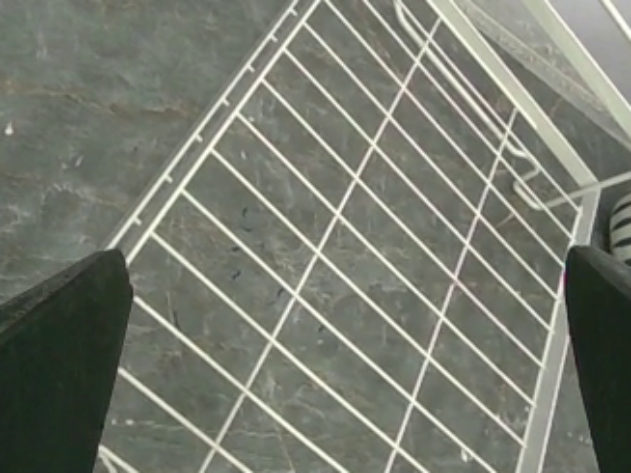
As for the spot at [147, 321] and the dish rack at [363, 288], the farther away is the dish rack at [363, 288].
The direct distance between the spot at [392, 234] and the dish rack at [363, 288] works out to 0.046m.
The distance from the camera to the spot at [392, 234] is 0.471m.
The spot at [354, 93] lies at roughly 0.482m from the camera.
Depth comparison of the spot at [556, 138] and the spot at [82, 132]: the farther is the spot at [556, 138].
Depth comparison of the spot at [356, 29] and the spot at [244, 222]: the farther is the spot at [356, 29].
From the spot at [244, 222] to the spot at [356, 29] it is 0.176m.
